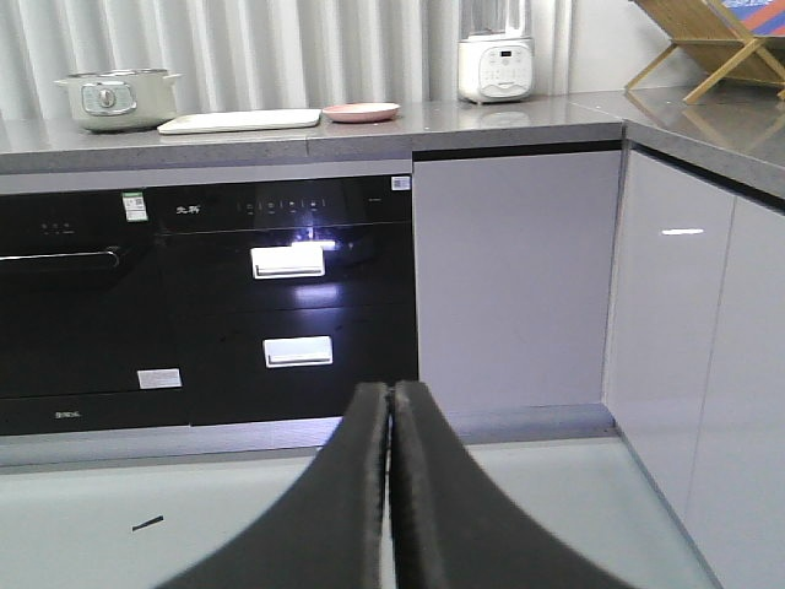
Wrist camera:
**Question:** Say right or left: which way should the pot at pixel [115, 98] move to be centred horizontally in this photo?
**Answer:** right

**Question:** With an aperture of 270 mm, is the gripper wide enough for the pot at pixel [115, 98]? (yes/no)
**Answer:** yes

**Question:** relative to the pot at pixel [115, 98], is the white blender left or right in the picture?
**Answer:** right

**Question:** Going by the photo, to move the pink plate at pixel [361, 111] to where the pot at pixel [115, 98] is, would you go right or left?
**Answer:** left

